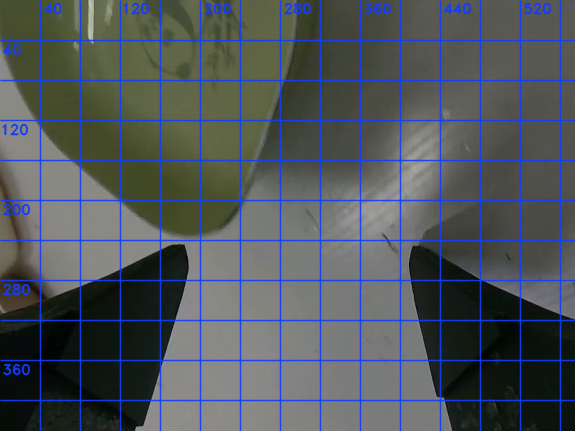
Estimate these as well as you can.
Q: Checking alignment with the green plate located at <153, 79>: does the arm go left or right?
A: Left
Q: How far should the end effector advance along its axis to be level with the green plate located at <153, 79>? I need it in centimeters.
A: 8.0 centimetres
